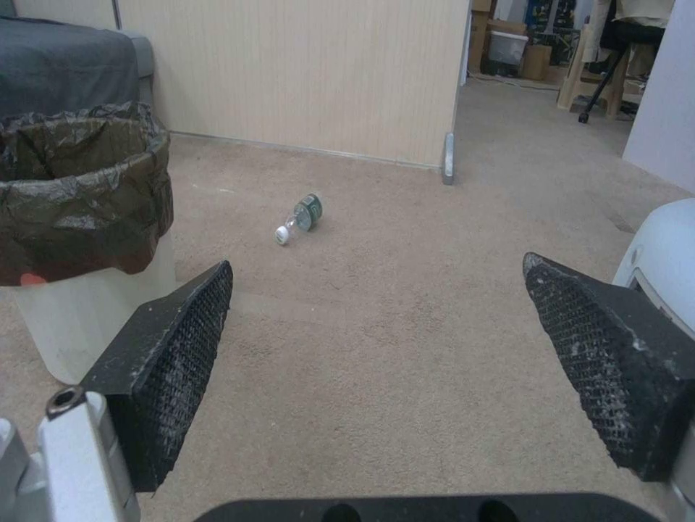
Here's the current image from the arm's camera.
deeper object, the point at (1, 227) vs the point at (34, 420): point at (34, 420)
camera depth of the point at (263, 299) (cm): 69.9
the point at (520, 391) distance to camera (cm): 55.7
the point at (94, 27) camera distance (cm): 140.8
